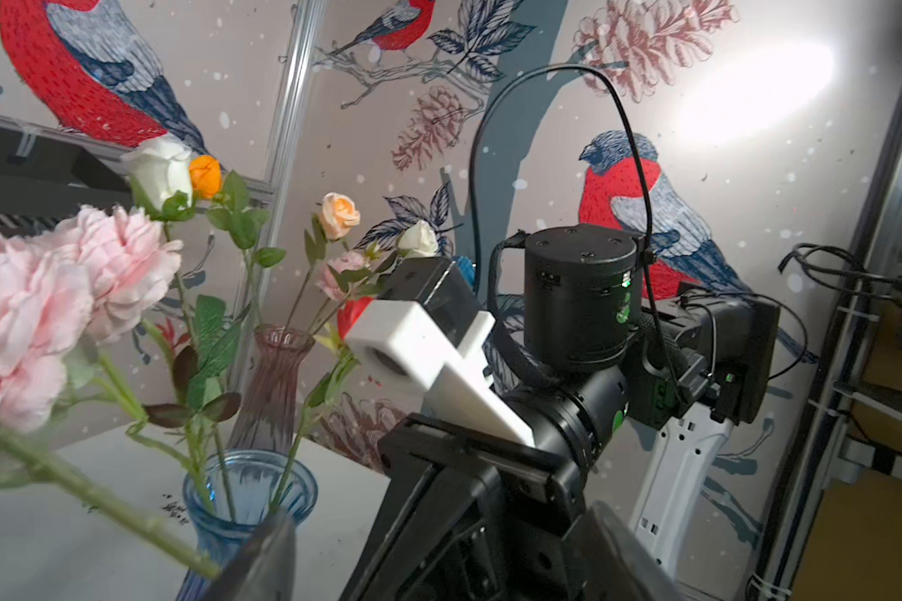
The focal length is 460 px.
Prompt: Turn the image a quarter turn counterclockwise. Which of the white rose at x=156, y=163 or the teal cylinder vase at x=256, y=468 would then be further right?
Response: The teal cylinder vase.

Prompt: Which is nearer to bumping into the top border of the picture: the white rose at x=156, y=163 or the teal cylinder vase?
Response: The white rose.

Prompt: Scanning this image left to right, as in English, would you reach the teal cylinder vase before or after the centre?
Response: Before.

Prompt: From the camera's perspective, if the gripper moves sideways to knock the teal cylinder vase aside, is the gripper side closest to the teal cylinder vase its right or left?
Response: Left.

